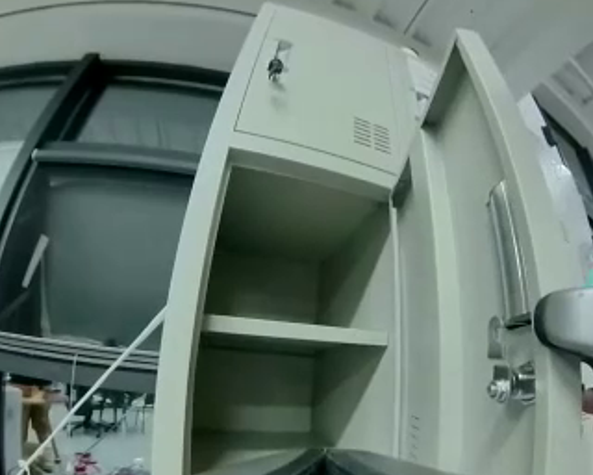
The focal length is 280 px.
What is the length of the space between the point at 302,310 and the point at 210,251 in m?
0.454

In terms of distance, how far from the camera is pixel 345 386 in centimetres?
46.4

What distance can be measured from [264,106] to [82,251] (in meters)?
1.113

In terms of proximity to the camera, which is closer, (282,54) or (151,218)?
(282,54)

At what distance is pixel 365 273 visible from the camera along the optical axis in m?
0.495

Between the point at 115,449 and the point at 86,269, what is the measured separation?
85.6 cm

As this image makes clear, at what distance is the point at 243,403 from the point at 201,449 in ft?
0.666

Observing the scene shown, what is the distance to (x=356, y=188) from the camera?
420 millimetres

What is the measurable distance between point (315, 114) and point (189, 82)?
1.456 meters

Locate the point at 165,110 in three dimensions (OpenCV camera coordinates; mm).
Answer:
(-710, -718, 1501)

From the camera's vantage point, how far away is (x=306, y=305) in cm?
73.0

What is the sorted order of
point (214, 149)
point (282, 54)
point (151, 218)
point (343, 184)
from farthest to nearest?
1. point (151, 218)
2. point (282, 54)
3. point (343, 184)
4. point (214, 149)

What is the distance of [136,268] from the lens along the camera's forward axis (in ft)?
3.610

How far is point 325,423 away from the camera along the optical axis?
20.11 inches

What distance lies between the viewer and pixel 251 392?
0.603 meters

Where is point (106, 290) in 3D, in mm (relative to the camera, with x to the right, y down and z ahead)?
(-796, 181, 1057)

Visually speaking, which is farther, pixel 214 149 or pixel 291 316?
pixel 291 316

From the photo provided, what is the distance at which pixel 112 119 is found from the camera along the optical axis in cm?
141.5

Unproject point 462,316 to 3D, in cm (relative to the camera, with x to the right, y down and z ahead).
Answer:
(13.8, 6.0, 20.1)

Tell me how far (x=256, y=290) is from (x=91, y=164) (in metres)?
0.996

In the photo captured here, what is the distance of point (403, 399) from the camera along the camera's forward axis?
28.2cm

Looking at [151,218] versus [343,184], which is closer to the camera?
[343,184]

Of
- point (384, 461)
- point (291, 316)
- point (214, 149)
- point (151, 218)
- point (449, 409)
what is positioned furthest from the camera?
point (151, 218)
